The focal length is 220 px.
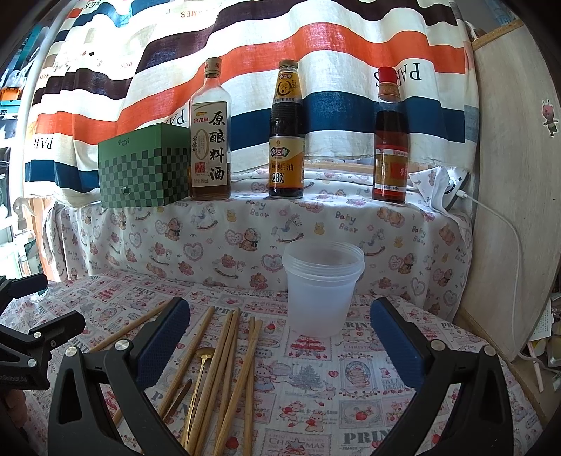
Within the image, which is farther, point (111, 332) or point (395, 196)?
point (395, 196)

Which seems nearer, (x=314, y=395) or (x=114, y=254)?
(x=314, y=395)

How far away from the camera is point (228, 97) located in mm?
293

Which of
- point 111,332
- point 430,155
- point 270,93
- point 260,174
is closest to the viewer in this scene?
point 111,332

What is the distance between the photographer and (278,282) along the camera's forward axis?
1.148 feet

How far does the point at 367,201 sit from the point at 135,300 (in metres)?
0.416

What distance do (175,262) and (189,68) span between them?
41.0cm

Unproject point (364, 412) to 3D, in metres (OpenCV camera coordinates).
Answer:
(0.076, 0.160, 0.136)

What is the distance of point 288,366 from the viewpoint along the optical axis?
0.661 ft

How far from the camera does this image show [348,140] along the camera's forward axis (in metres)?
0.297

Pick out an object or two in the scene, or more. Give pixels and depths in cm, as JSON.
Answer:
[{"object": "translucent plastic cup", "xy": [321, 288], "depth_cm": 21.6}, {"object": "small gold spoon", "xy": [200, 372], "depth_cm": 18.2}]

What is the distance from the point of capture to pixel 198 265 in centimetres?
34.8

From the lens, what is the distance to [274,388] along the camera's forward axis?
0.172m

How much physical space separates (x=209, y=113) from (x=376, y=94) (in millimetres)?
297

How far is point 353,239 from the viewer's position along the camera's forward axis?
1.018 ft

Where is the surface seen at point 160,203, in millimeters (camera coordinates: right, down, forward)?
(-193, -52, 304)

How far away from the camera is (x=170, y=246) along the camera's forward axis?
1.117ft

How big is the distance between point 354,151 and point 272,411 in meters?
0.358
